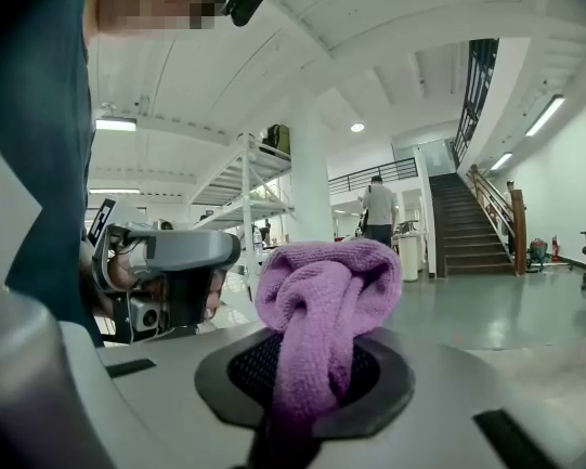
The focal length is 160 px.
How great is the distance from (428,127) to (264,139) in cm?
744.7

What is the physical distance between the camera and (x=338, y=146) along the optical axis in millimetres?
7318

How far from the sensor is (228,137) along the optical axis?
96.39 inches

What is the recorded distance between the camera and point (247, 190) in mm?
1156

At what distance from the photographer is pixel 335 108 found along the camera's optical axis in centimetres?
524.1

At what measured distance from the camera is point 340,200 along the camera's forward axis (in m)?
7.534

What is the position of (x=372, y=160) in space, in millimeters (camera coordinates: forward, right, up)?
(6464, 3468, 3338)

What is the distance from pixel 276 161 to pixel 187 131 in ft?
5.514

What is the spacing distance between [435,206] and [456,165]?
454.8cm

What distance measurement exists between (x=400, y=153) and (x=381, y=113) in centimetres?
201.1

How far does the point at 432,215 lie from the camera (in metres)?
2.068

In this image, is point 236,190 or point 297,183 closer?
point 297,183

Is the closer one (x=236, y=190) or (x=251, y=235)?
(x=251, y=235)

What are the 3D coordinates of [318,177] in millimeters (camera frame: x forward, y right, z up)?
(1359, 218, 497)

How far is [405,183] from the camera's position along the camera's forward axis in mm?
5443

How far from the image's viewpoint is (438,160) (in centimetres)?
532.3

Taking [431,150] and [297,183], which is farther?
[431,150]

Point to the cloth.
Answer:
[324,288]
